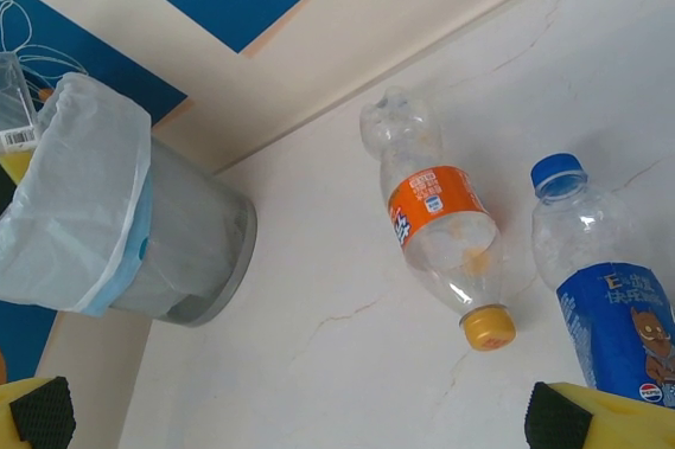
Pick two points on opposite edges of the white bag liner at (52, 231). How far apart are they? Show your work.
True span ≈ 26.1 cm
Edge pixels: (8, 301), (134, 103)
Apparent span = √((134 - 8)² + (301 - 103)²) = 235 px
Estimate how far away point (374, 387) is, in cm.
39.2
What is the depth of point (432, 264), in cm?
32.9
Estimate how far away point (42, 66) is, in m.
0.672
